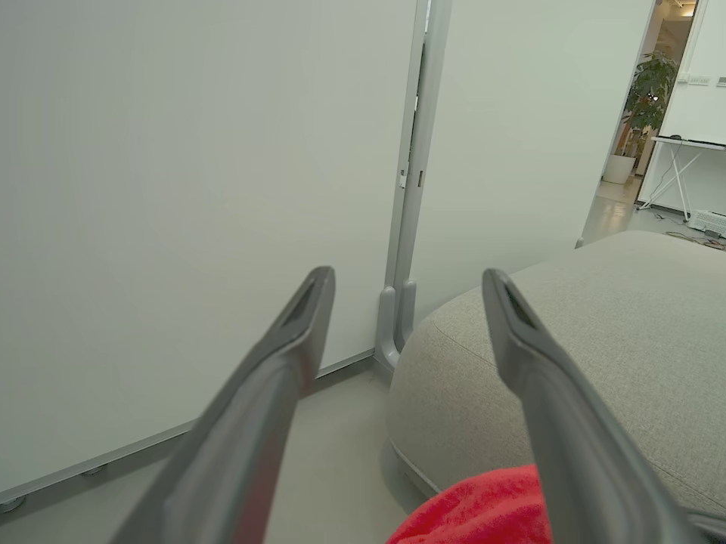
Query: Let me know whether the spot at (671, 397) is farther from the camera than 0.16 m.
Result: yes
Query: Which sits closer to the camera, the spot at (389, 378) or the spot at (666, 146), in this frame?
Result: the spot at (389, 378)
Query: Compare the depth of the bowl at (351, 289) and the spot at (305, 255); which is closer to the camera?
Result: no bowl in this image
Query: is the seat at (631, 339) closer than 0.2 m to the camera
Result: no
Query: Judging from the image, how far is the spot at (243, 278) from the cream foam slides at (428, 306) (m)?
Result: not visible
